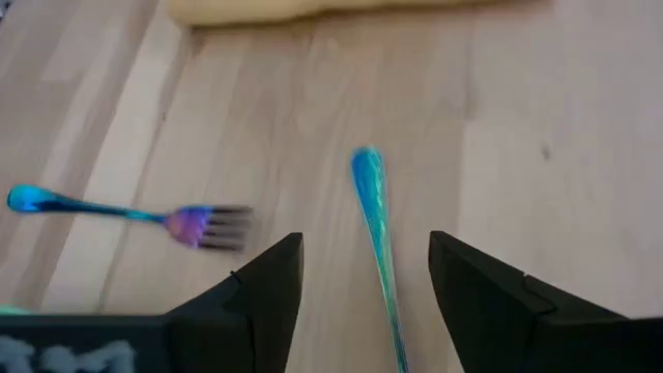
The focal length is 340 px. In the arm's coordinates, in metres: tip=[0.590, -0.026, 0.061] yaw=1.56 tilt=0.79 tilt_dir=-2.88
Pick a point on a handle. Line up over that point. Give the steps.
Handle: at (374, 224)
Going straight down, the gripper lands at: (385, 270)
Gap right in the picture ≈ -0.004 m
Gap up in the picture ≈ 0.022 m
Picture right, in the arm's axes = (cos(yaw), sin(yaw)) = (cos(1.56), sin(1.56)) = (0.011, 1.000)
Picture up, in the arm's axes = (-sin(yaw), cos(yaw)) = (-1.000, 0.011)
Move = gap right · picture right + gap up · picture up = -0.004 · (0.011, 1.000) + 0.022 · (-1.000, 0.011) = (-0.022, -0.004) m
Goal = tip + move = (0.590, -0.026) + (-0.022, -0.004) = (0.568, -0.030) m
Distance to move = √((-0.022)² + (-0.004)²) = 0.022 m
Lined up already (within 0.02 m)? 0.022 ≥ 0.02, so no
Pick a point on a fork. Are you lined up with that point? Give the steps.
Fork: at (192, 222)
Going straight down, the gripper lands at: (385, 270)
Gap right in the picture ≈ -0.107 m
Gap up in the picture ≈ 0.030 m
Picture right, in the arm's axes = (cos(yaw), sin(yaw)) = (cos(1.56), sin(1.56)) = (0.011, 1.000)
Picture up, in the arm's axes = (-sin(yaw), cos(yaw)) = (-1.000, 0.011)
Move = gap right · picture right + gap up · picture up = -0.107 · (0.011, 1.000) + 0.030 · (-1.000, 0.011) = (-0.031, -0.107) m
Goal = tip + move = (0.590, -0.026) + (-0.031, -0.107) = (0.559, -0.133) m
Distance to move = √((-0.031)² + (-0.107)²) = 0.111 m
Lined up (within 0.02 m)? 0.111 ≥ 0.02, so no
